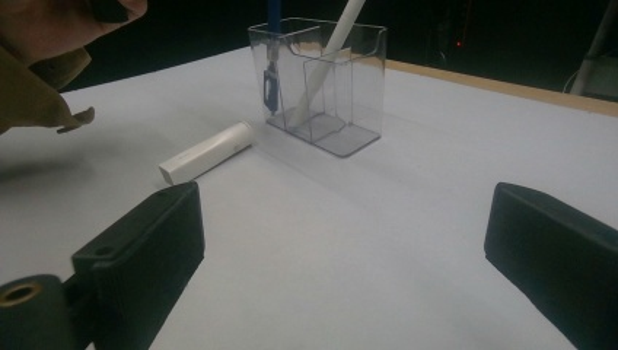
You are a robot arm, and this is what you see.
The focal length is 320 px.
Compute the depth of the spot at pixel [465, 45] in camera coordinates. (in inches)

The spot at pixel [465, 45] sits about 73.4 in away.

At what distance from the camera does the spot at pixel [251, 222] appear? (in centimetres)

The spot at pixel [251, 222] sits about 22.9 cm away.

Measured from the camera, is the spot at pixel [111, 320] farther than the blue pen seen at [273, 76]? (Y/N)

N

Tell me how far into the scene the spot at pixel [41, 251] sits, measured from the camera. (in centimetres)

Estimated at 22.2 cm.

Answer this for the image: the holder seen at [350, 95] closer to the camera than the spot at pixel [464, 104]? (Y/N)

Y

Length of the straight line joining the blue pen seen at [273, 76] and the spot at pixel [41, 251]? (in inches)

I'd say 9.2 in.

